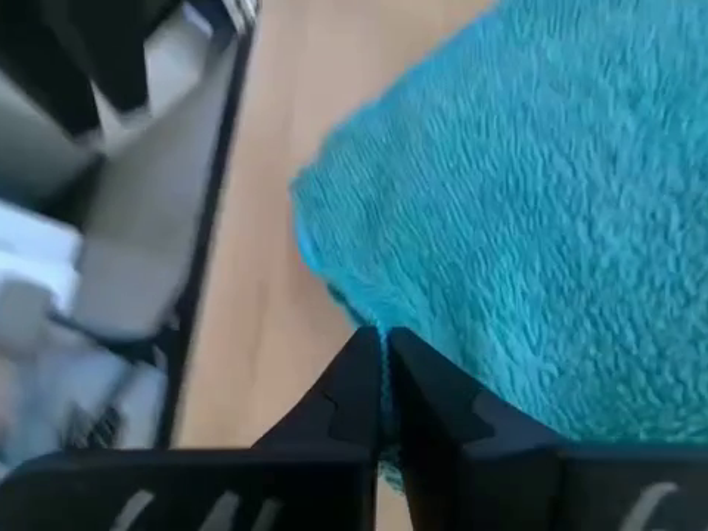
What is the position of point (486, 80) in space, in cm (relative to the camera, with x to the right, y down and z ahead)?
(4.1, -5.8, 15.1)

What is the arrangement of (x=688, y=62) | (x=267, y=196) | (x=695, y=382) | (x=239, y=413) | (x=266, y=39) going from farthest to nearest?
(x=266, y=39)
(x=267, y=196)
(x=239, y=413)
(x=688, y=62)
(x=695, y=382)

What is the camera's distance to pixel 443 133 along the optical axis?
0.497 ft

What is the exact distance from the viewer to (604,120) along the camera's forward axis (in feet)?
0.42

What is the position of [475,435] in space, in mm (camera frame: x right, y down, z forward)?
(15, 21, 61)

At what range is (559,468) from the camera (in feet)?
0.12

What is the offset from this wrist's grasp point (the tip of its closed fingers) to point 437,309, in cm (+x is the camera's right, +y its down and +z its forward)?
(1.6, -0.7, 2.2)

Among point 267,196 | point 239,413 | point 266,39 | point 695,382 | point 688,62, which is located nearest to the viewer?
point 695,382

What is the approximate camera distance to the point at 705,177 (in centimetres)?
11.2

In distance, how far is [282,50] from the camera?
261 mm

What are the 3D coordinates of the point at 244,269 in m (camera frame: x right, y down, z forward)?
(-0.049, 0.002, 0.213)

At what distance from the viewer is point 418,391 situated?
0.248ft

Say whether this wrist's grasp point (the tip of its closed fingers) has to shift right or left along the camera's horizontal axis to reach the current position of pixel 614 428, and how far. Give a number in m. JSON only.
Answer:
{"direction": "right", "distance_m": 0.050}

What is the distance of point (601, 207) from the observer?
12.2cm

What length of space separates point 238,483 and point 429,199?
120 mm

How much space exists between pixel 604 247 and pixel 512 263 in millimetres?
22

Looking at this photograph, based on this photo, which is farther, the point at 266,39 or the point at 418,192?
the point at 266,39

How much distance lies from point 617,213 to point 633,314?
2.6 cm

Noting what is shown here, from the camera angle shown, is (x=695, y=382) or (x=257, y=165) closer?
(x=695, y=382)

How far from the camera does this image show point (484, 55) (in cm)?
15.4

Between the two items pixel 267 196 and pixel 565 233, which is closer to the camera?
pixel 565 233

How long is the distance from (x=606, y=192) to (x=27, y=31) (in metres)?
0.16

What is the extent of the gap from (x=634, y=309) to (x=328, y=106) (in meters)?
0.15

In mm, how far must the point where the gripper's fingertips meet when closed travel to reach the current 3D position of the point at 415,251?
41

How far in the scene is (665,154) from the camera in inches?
4.65

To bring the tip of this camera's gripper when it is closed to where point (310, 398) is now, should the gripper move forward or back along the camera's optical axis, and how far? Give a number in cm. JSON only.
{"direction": "back", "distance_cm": 3.8}

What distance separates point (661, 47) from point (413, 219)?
0.254 feet
